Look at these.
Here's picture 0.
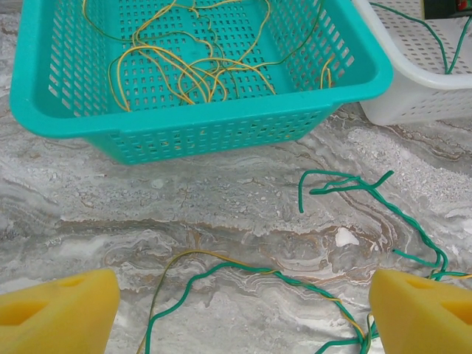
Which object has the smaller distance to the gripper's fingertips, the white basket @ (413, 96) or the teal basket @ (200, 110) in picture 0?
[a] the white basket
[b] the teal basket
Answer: [b] the teal basket
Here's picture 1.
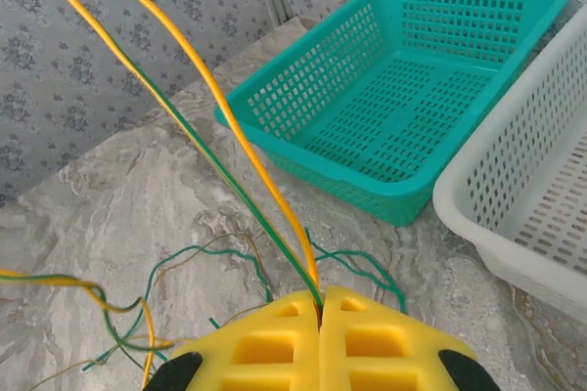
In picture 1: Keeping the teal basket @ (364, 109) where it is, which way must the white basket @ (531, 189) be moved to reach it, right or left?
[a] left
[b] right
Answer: [a] left
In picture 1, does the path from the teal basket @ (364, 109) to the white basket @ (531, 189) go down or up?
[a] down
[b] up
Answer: [a] down
